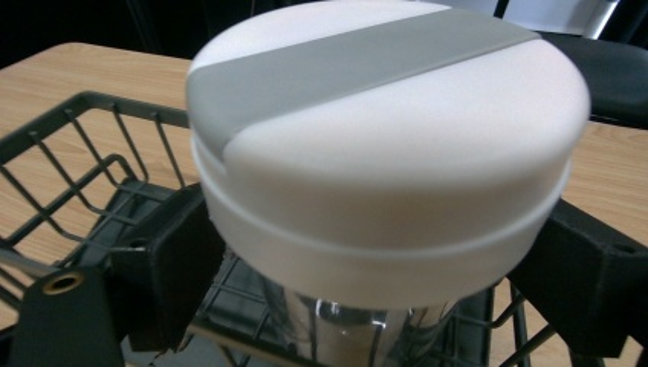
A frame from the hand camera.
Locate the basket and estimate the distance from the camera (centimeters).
(84, 176), 18.9 cm
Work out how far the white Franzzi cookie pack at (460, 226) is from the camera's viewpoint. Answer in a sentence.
This image doesn't seem to have a white Franzzi cookie pack in it.
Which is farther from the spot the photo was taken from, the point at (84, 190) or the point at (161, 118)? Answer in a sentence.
Of the point at (84, 190) and the point at (161, 118), the more remote from the camera is the point at (84, 190).
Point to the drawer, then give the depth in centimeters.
I don't see the drawer anywhere in the frame.
